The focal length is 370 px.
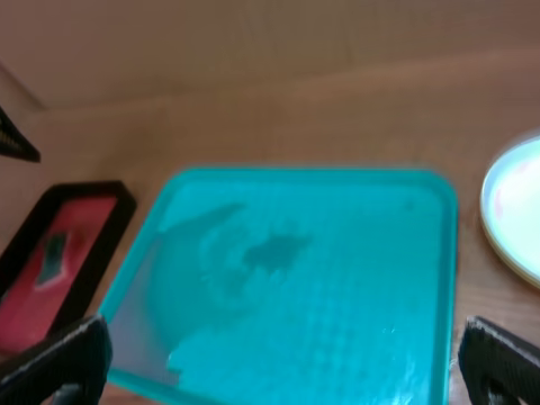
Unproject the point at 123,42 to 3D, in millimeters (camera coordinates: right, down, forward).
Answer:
(-287, -314, 720)

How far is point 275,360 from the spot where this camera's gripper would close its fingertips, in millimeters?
299

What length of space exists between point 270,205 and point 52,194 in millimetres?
415

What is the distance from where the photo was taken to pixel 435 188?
407 millimetres

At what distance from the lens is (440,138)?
1.485ft

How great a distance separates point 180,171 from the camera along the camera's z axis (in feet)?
1.991

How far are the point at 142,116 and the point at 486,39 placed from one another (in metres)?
0.630

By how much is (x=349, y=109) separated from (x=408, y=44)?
0.469ft

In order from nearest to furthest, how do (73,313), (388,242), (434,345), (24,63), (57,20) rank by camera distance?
(434,345) → (388,242) → (73,313) → (57,20) → (24,63)

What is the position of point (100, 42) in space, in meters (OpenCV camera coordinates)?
(-0.339, -0.321, 0.738)

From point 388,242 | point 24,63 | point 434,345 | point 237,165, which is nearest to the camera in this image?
point 434,345

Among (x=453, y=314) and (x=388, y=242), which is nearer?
(x=453, y=314)

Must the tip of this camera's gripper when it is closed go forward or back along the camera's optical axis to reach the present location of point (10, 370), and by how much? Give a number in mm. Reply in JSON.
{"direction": "back", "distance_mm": 29}

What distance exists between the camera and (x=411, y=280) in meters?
0.362

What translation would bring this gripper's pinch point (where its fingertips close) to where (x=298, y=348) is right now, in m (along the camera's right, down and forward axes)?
(0.026, 0.112, 0.271)

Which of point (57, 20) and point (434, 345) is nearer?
point (434, 345)

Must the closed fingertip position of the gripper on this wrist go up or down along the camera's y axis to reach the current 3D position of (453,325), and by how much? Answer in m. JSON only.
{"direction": "down", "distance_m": 0.078}

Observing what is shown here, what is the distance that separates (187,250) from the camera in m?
0.496

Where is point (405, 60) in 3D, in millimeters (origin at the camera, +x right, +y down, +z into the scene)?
(215, -225, 566)

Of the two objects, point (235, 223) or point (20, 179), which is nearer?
point (235, 223)

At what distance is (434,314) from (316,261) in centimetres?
13.4

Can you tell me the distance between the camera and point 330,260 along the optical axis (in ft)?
1.342

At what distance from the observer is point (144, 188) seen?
2.015 feet

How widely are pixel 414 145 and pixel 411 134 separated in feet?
0.072

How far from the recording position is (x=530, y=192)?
1.191ft

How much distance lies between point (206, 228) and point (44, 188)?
429mm

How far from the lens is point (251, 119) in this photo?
24.44 inches
